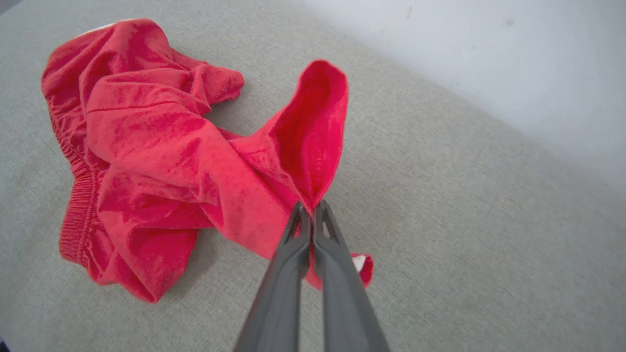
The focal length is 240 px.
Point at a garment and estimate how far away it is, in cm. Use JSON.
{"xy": [174, 177], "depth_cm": 16.2}
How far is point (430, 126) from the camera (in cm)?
27.6
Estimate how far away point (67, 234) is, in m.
0.187
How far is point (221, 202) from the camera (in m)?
0.148
